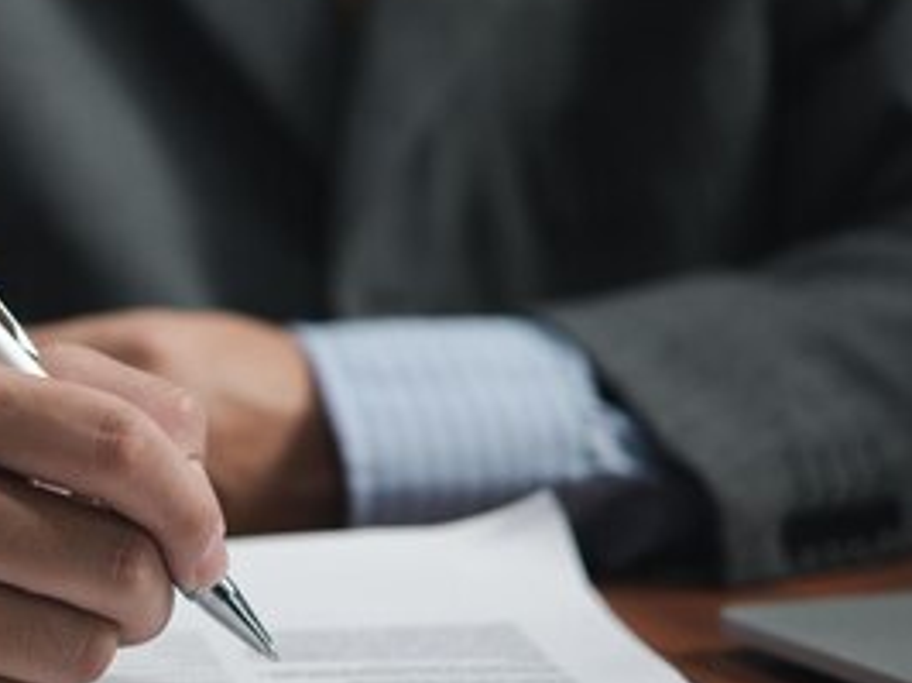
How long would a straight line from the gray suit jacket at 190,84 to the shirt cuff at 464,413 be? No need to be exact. Around 20 cm.
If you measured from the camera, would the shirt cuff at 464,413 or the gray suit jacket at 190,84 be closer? The shirt cuff is nearer.
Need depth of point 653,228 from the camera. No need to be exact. I'd estimate 110 cm.
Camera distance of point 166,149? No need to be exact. Maybe 107 cm.
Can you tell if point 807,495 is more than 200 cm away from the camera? no
